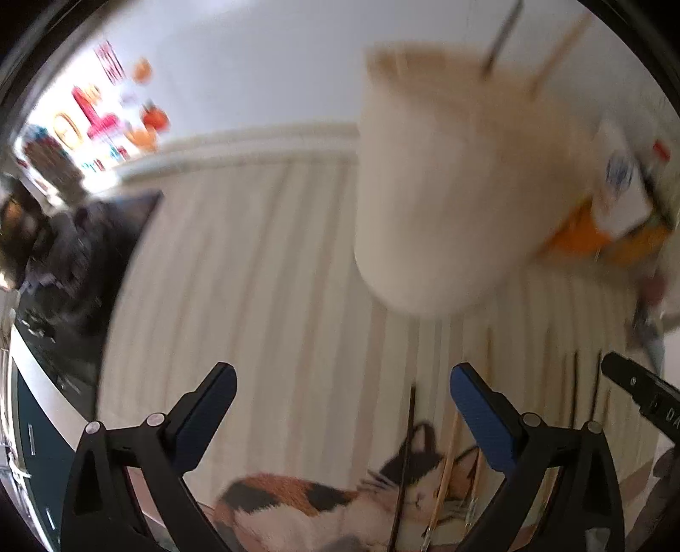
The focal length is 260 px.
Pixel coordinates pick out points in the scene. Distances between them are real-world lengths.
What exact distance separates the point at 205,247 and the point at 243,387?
0.18 meters

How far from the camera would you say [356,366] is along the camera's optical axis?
22.9 centimetres

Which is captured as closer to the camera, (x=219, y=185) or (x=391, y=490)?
(x=391, y=490)

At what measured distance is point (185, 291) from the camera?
0.27m

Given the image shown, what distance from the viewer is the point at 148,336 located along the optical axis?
25.0cm

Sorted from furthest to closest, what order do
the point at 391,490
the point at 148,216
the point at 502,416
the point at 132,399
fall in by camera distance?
the point at 148,216, the point at 132,399, the point at 391,490, the point at 502,416

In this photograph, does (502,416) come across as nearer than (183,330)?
Yes

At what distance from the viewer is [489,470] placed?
178 millimetres

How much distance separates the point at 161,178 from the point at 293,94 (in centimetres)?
29.3

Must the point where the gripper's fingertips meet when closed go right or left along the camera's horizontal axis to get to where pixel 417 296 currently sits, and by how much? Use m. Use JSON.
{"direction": "right", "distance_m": 0.061}

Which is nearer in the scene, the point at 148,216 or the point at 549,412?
the point at 549,412

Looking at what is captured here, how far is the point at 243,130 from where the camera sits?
0.31 metres

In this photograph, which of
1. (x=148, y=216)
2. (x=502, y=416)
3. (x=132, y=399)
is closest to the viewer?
(x=502, y=416)

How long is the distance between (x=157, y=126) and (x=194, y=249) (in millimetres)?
249

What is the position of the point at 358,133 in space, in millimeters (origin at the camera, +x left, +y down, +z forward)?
(-20, -202, 299)

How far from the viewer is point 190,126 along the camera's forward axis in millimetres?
298

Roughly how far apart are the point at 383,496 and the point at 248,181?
1.330 feet

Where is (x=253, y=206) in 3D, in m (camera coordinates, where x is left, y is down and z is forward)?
(0.114, -0.104, 0.308)

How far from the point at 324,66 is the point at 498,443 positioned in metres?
0.34

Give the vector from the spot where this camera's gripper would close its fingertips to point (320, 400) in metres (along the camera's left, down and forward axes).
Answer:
(0.020, 0.067, 0.089)

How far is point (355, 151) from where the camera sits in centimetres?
32.2

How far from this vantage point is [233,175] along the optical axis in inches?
13.21

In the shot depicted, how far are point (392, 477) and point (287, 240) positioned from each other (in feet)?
0.88

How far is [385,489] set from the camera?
18.3 centimetres

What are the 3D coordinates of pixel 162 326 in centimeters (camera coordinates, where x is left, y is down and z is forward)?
(21.6, 4.6, 25.4)

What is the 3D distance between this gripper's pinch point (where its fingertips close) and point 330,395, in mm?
110

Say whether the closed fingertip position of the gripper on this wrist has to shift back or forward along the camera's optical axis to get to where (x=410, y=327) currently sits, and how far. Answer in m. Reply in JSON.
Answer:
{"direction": "forward", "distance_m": 0.108}
